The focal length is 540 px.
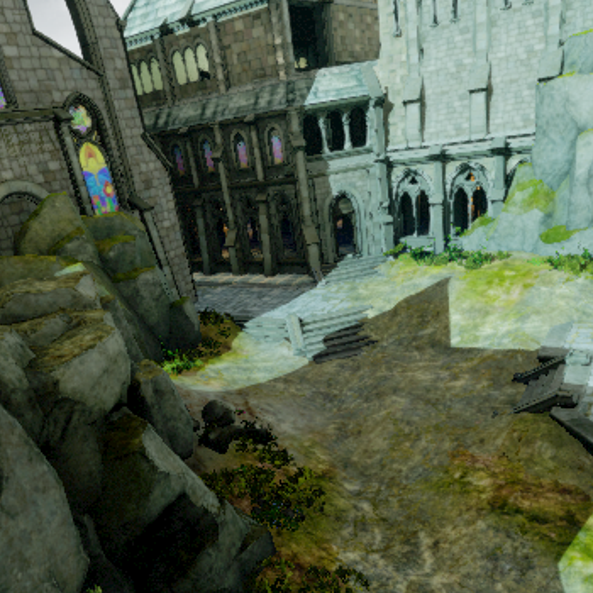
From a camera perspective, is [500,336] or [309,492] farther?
[500,336]

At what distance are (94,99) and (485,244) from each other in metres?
21.0

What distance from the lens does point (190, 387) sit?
1979 cm

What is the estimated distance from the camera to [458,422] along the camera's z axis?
17.5m

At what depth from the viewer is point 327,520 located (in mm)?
14130

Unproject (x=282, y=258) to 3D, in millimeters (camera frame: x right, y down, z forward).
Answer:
(-938, -2077, 34417)

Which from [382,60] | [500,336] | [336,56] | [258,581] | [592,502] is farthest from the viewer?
[336,56]

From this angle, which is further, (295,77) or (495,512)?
(295,77)

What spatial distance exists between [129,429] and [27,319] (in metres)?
3.61

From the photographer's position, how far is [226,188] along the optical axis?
34.7 metres

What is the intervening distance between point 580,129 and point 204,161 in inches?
816

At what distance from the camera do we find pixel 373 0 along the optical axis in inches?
1590

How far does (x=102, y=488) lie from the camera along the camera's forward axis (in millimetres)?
9904

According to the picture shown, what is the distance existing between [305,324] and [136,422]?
15.6 m

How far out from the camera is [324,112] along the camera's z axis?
105 feet

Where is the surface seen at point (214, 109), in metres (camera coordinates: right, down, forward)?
(-4.94, -10.73, 34.36)

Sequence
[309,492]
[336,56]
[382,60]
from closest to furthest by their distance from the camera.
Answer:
[309,492] → [382,60] → [336,56]

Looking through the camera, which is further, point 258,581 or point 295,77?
point 295,77

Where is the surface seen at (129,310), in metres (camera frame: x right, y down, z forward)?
(-6.83, 0.73, 22.15)

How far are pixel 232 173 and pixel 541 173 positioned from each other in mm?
17153

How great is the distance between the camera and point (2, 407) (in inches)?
314

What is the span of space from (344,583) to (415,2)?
92.4 ft

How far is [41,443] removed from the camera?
8.84 m
